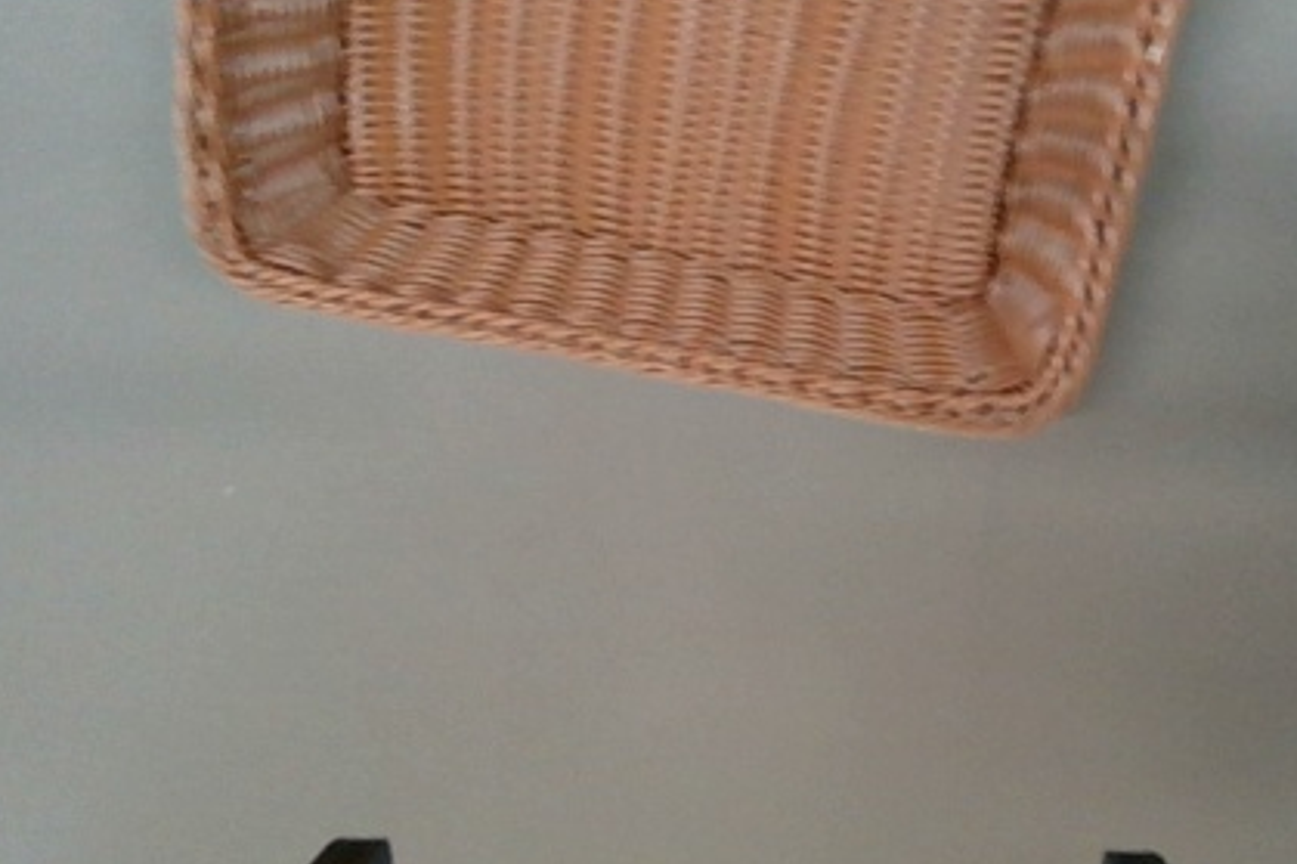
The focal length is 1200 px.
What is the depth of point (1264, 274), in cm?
49.7
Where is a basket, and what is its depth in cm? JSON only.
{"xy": [701, 44], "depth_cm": 47.5}
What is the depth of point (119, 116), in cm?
49.9
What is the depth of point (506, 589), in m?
0.56
